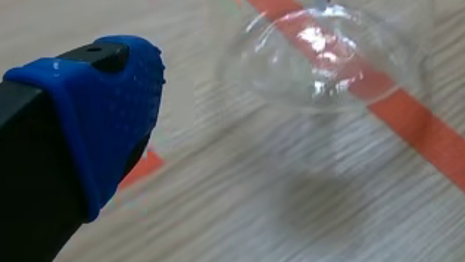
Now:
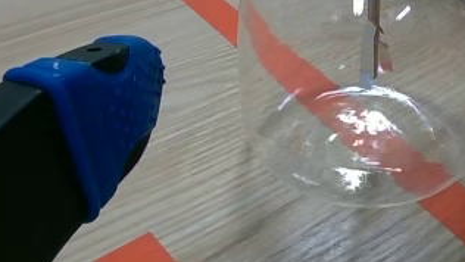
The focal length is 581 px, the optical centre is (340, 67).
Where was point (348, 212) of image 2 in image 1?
[306, 116]
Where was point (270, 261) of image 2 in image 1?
[240, 157]
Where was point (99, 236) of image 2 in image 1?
hidden
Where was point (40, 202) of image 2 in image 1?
on the gripper
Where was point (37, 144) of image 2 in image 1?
on the gripper
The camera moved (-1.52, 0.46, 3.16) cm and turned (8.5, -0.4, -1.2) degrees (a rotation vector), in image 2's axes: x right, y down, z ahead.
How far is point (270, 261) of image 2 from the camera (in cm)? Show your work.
Match in image 1: (240, 157)
Lens distortion: small
With the camera's turn undone = (240, 157) rotated by (-8.5, 0.4, 1.2) degrees = (238, 246)
Shift in x = 238 - 270 = -32 px
Pixels from centre = 238 - 340 = -102 px
Depth = (focal length * move right - pixels from centre * move ahead) / shift = (581 * (-1.52) - (-102) * 3.16) / (-32) = (-883.12 - (-322.32)) / (-32) = -560.8 / (-32) = 17.5 cm
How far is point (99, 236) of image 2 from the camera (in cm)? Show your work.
Match in image 1: hidden, so can't triangulate
Depth ≈ 19.0 cm
